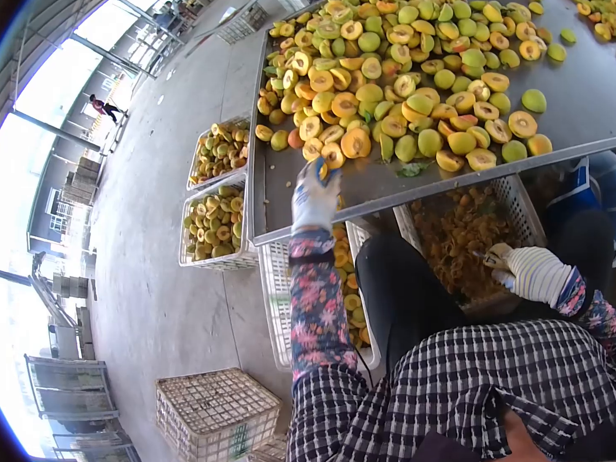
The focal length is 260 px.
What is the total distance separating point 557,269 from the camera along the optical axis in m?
0.237

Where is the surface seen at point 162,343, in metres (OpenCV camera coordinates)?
(-1.275, 0.926, 1.817)

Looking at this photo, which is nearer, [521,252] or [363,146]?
[521,252]

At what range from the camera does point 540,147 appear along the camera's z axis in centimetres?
35.5

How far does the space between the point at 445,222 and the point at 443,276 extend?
209 millimetres

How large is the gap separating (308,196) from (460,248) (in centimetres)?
56.9

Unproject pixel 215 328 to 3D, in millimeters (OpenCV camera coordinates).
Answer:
(-577, 578, 1429)

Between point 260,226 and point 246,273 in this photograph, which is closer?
point 260,226

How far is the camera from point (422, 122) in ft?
1.618

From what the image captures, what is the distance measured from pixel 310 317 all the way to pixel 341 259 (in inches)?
21.21

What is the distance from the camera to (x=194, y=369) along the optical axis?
1.491 metres

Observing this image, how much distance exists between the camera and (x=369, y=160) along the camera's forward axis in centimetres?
61.1

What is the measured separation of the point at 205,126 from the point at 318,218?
88.56 inches

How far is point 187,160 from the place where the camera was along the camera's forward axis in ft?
7.423

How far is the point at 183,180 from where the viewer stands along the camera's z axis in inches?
87.06

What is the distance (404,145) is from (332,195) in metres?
0.211

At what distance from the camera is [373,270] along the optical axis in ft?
1.616

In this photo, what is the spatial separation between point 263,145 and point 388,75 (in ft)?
1.463

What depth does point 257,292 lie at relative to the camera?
127.1 centimetres

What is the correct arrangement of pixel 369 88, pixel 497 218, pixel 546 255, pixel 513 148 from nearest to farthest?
pixel 546 255 < pixel 513 148 < pixel 369 88 < pixel 497 218

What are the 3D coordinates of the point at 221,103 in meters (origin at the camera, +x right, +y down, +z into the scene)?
(-0.847, -1.161, 2.125)

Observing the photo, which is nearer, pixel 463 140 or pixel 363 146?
pixel 463 140

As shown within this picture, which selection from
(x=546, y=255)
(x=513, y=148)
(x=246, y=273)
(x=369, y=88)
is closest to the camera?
(x=546, y=255)
